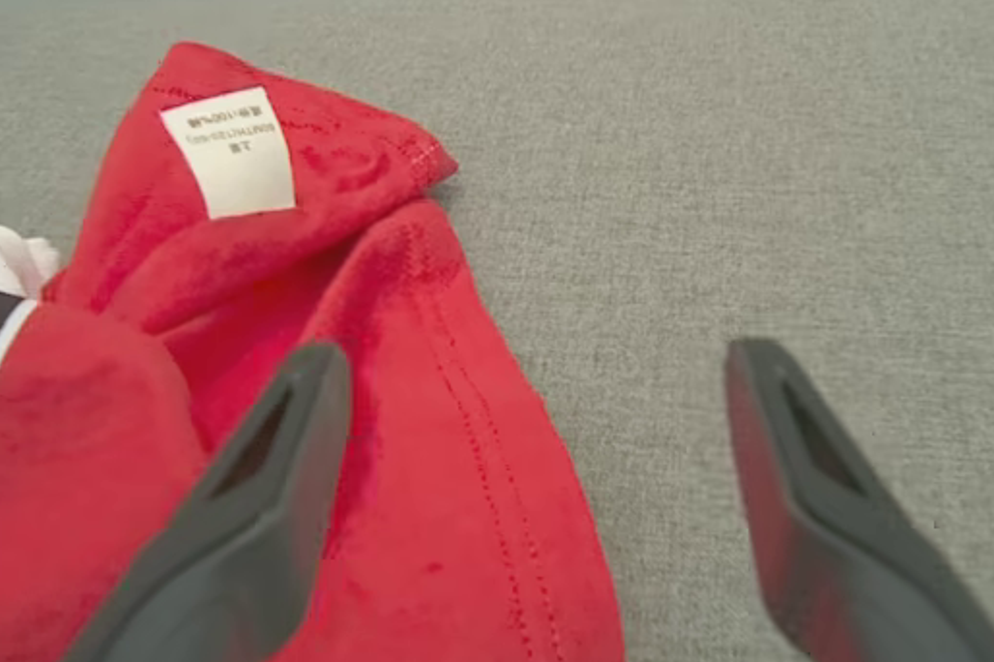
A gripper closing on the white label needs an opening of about 2.2 cm.
